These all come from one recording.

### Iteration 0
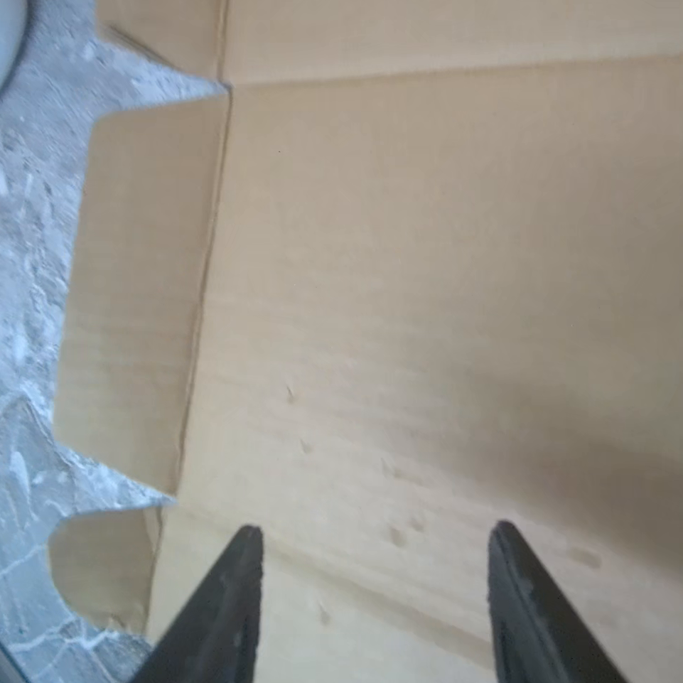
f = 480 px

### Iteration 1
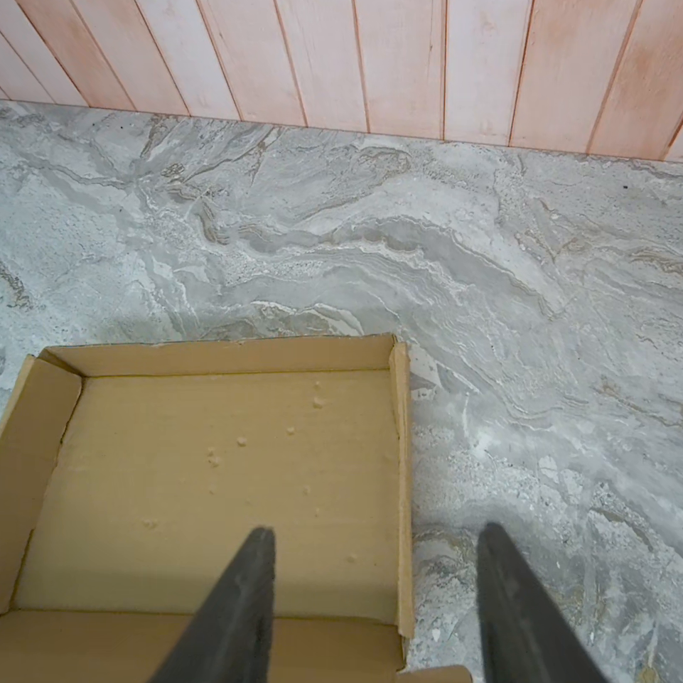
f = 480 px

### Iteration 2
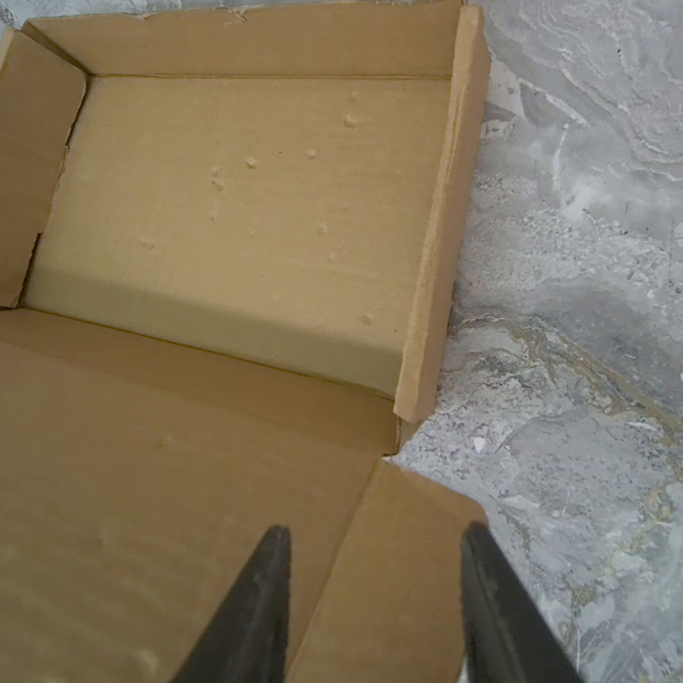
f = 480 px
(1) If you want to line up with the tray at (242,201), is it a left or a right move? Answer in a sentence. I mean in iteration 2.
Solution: The side of the gripper that the tray at (242,201) is on is the left.
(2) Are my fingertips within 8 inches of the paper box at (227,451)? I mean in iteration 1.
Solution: Nope
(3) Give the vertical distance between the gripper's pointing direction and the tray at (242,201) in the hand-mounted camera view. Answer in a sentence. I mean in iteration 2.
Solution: The gripper-frame vertical offset from the gripper line to the tray at (242,201) comes out to 0.1 inches up.
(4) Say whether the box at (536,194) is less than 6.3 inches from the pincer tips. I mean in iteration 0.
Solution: Yep
